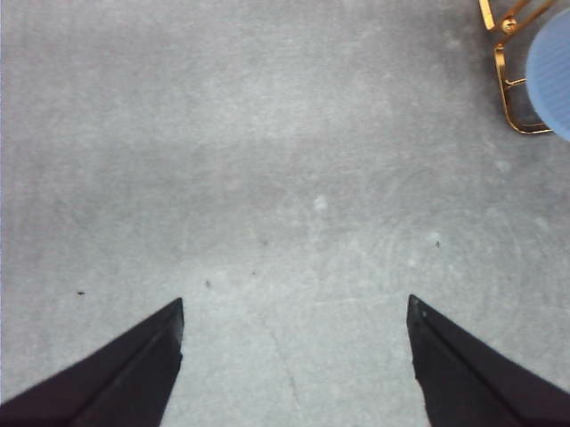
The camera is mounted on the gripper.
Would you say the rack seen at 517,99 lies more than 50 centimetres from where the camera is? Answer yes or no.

no

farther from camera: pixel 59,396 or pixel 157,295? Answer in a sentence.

It would be pixel 157,295.

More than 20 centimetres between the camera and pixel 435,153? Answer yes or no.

yes

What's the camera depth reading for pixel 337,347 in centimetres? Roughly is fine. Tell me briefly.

25 centimetres or so.

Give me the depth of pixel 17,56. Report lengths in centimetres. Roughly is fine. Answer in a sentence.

The depth is 26 centimetres.

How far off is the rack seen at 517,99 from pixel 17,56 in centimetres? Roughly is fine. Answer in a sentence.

It comes to 33 centimetres.

